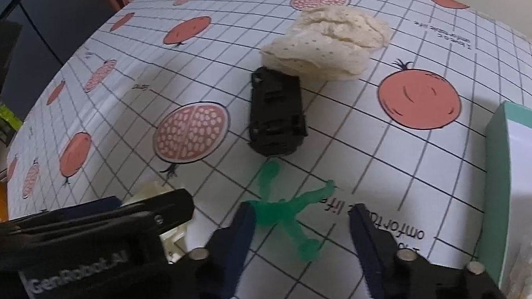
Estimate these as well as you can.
The side of the image the mint green tray seen at (497, 174) must move toward to reach the black toy car is the left.
Toward the black toy car, the mint green tray seen at (497, 174) must move in the image in this vertical direction: up.
